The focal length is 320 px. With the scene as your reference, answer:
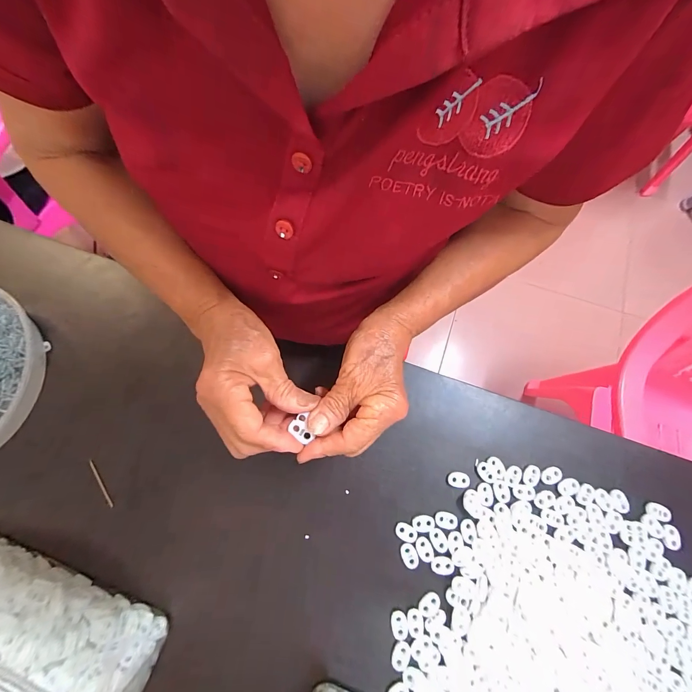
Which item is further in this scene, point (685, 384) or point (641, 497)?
point (685, 384)

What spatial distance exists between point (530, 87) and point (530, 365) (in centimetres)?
148.2

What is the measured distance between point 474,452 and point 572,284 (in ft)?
4.706

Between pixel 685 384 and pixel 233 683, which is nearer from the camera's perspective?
pixel 233 683

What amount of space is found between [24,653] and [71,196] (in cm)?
38.0

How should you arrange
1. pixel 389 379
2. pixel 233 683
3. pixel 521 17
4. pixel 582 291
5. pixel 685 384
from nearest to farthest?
pixel 521 17, pixel 389 379, pixel 233 683, pixel 685 384, pixel 582 291

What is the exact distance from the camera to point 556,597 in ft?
0.986

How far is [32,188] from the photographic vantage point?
79.7 centimetres

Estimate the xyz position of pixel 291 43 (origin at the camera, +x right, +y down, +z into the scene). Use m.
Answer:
(-0.024, -0.136, 0.142)

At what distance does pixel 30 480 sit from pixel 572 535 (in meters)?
0.577

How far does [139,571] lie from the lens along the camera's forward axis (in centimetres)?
32.7

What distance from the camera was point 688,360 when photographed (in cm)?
73.3

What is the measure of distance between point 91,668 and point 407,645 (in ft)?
0.925

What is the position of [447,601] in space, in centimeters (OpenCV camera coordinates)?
(9.9, 25.0, 30.9)

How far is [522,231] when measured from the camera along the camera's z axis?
0.279 m

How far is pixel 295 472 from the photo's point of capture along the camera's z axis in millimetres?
356

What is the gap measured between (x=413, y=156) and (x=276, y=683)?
17.33 inches

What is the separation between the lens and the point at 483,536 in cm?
32.2

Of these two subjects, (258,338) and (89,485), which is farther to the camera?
(89,485)

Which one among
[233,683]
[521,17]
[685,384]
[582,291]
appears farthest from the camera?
[582,291]

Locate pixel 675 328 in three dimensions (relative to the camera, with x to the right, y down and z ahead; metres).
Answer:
(0.668, -0.036, 0.640)

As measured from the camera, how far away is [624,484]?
1.125 feet

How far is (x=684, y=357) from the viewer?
2.382ft
